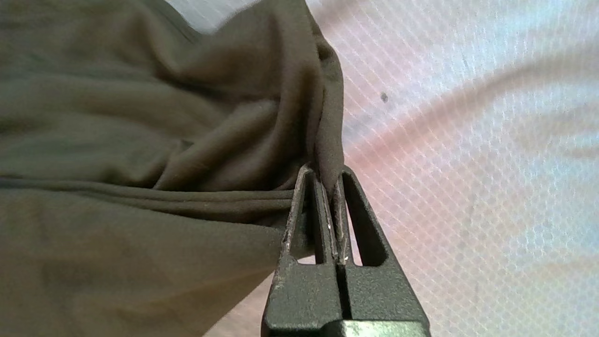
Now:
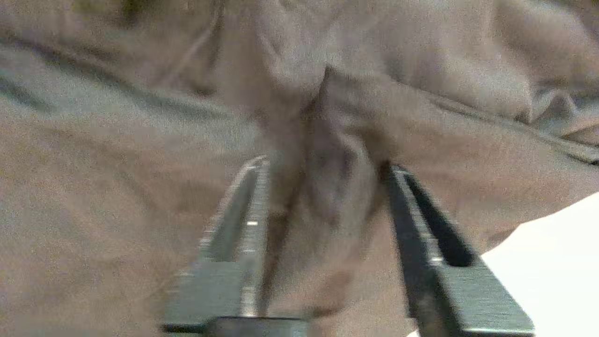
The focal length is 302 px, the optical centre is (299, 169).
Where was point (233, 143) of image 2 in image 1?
out of view
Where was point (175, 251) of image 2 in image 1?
out of view
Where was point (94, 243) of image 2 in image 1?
out of view
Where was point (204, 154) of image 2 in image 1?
out of view
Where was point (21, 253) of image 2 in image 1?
out of view
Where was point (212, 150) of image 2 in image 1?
out of view
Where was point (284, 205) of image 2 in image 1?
out of view
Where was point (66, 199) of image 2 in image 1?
out of view
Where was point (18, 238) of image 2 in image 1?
out of view
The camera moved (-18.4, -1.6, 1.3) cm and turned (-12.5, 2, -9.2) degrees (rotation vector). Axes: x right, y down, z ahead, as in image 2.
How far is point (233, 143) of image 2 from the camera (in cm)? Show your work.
In image 1: out of view, so can't triangulate
Depth ≈ 14.4 cm
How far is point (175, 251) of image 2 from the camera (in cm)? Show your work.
In image 1: out of view, so can't triangulate
Depth ≈ 15.7 cm
